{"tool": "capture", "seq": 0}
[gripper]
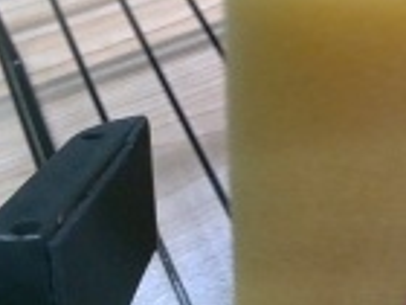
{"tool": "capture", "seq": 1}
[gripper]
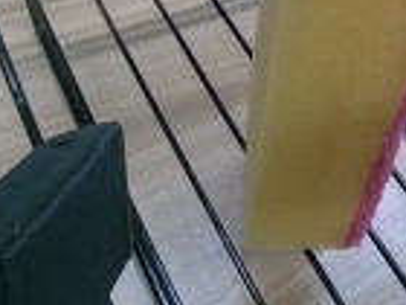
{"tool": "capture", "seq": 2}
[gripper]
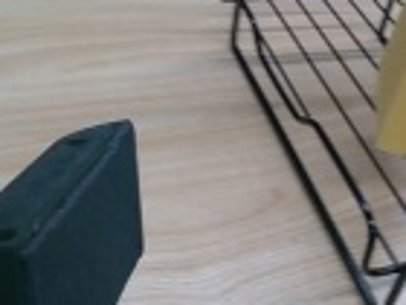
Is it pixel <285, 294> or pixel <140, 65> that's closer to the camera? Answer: pixel <285, 294>
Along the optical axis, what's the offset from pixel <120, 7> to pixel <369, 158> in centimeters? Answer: -7.0
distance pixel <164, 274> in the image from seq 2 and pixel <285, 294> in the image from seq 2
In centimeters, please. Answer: 5.0
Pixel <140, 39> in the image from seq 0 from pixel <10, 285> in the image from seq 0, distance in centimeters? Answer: 15.0
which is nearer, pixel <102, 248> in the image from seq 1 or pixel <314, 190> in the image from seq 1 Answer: pixel <102, 248> in the image from seq 1
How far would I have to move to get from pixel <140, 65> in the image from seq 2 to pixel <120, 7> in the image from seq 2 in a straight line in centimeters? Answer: 5.8
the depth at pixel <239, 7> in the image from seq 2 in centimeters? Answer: 36.0
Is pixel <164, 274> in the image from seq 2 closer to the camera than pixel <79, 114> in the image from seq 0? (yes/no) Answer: no
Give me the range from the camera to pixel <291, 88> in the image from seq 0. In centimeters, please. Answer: 5.0
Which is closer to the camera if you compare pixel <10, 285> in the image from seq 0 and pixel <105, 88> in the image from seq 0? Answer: pixel <10, 285> in the image from seq 0
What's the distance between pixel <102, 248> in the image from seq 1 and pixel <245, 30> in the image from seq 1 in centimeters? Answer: 17.9
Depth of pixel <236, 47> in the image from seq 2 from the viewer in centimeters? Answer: 37.0
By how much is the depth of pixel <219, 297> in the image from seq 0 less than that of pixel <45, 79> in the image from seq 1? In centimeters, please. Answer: 6.6
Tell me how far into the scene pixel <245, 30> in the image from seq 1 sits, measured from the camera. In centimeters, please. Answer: 25.5
